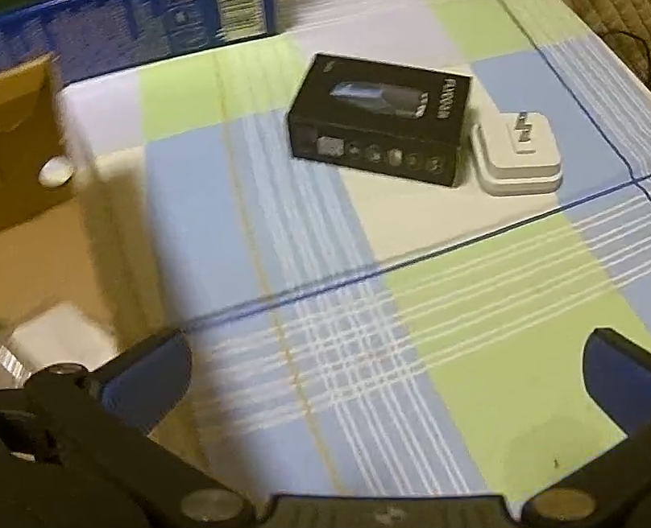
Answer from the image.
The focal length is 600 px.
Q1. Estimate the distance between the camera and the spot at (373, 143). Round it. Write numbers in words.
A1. Sixteen inches

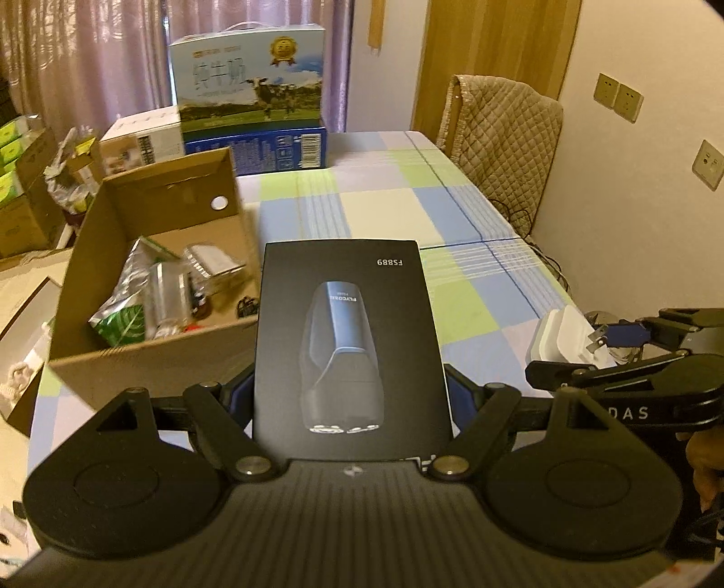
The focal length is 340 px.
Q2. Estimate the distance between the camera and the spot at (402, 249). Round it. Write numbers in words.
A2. Six inches

